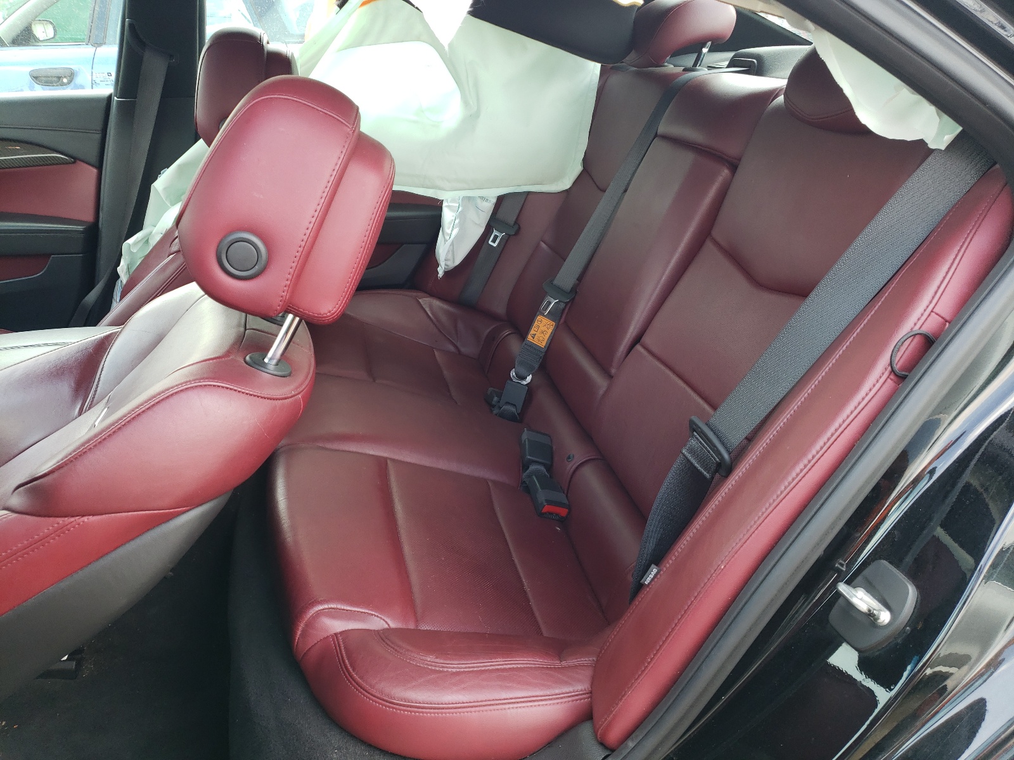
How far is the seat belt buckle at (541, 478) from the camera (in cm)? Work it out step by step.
Edge pixels: (527, 429), (551, 519)
Real size ≈ 14.3 cm
Size in the image = √((551 - 527)² + (519 - 429)²) = 93 px
Focal length ≈ 760 px
Distance from the camera = focal length × real size / size in the image = 760 × 14.3 / 93 = 116.9 cm
